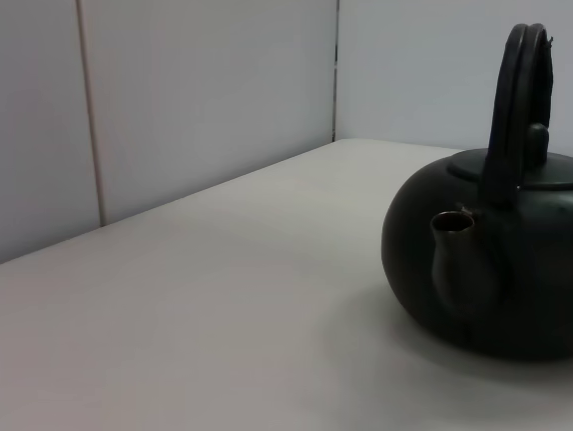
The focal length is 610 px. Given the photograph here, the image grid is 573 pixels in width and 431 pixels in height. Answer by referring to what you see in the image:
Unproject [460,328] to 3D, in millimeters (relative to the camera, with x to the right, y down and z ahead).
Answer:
(82, 53, 288)

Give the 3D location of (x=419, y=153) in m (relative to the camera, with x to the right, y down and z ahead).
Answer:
(0.162, -0.075, 0.741)

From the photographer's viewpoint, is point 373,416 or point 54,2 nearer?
point 373,416

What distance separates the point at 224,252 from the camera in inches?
17.29

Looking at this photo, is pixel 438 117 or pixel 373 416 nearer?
pixel 373 416

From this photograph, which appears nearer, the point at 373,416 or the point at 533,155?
the point at 373,416

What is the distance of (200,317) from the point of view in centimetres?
34.4

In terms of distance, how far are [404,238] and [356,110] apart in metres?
0.542

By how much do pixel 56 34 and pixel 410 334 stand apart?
313 mm

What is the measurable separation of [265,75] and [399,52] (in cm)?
20.0

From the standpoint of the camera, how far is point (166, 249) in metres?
0.444

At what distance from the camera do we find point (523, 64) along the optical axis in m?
0.261

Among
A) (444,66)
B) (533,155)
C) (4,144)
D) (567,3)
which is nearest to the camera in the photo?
(533,155)

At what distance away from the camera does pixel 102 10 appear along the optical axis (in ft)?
1.510

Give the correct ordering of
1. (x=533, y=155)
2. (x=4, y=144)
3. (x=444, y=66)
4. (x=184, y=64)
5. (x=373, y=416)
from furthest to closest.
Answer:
(x=444, y=66) > (x=184, y=64) > (x=4, y=144) > (x=533, y=155) > (x=373, y=416)

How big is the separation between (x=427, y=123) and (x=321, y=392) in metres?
0.561

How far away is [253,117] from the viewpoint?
0.659 meters

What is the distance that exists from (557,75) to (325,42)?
0.274 m

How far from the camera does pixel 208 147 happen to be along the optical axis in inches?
23.58

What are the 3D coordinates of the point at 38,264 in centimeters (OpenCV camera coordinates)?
(-17.0, 3.4, 42.0)

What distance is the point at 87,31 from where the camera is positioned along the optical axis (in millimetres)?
452

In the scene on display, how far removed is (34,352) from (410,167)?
469mm

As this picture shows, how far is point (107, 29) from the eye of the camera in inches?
18.39
